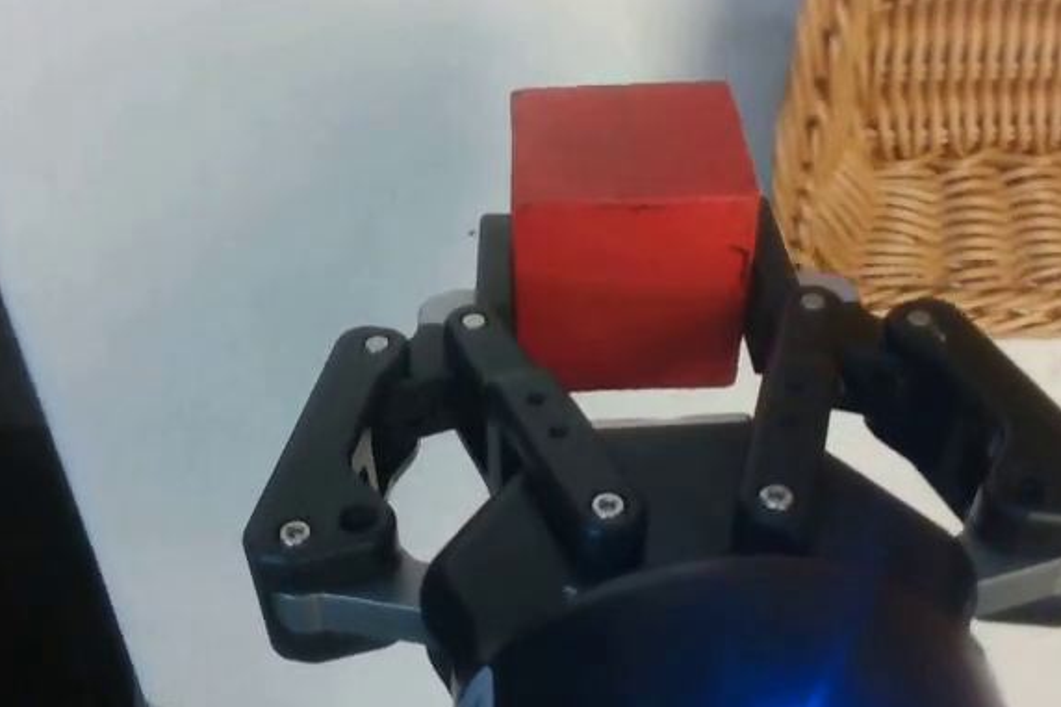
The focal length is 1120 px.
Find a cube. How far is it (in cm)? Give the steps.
Location: (633, 232)
Endpoints: (511, 236), (757, 236)
Size in pixels = 757 - 511 = 246 px
Physical size ~ 4.1 cm
Depth = focal length * physical size / size in pixels = 1120 * 4.1 / 246 = 18.7 cm
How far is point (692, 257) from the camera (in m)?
0.19
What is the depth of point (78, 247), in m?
0.42
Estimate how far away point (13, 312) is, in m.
0.44
